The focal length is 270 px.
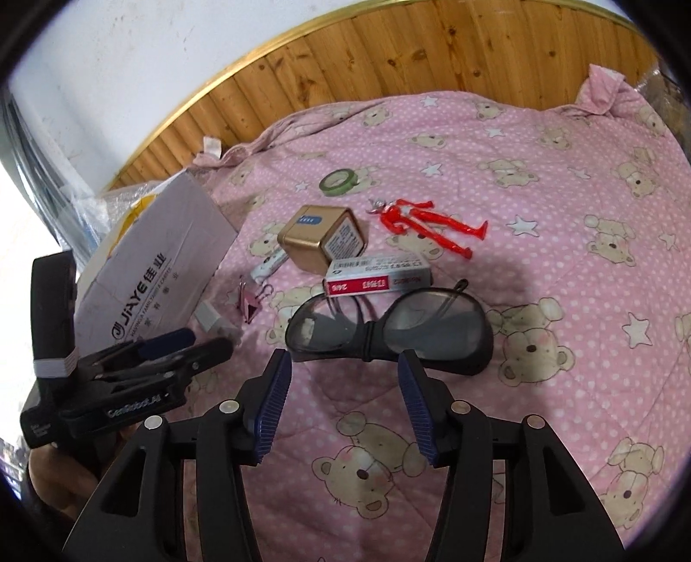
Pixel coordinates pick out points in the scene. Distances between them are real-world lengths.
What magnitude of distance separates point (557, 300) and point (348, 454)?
0.169 metres

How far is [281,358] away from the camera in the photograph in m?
0.109

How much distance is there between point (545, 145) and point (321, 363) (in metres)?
0.354

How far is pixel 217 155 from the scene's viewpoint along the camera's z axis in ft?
1.780

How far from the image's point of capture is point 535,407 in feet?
0.357

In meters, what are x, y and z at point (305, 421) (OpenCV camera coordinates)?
(-0.025, 0.090, 0.160)

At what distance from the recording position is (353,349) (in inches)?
6.08

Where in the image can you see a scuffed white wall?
[143, 56]

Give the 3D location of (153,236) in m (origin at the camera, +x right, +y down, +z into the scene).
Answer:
(-0.205, -0.055, 0.234)

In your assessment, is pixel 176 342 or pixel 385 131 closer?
pixel 176 342

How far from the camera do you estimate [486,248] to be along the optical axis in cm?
18.5

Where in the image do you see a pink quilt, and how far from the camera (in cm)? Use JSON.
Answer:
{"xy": [496, 142], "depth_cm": 25.6}

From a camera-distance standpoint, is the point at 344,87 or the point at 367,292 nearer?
the point at 367,292

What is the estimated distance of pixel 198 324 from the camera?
0.877ft

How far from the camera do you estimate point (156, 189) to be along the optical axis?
0.995 ft

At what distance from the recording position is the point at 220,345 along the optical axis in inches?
6.99

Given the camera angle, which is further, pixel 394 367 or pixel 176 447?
pixel 394 367

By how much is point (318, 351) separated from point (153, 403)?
0.108 meters

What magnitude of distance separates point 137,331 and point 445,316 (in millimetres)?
288
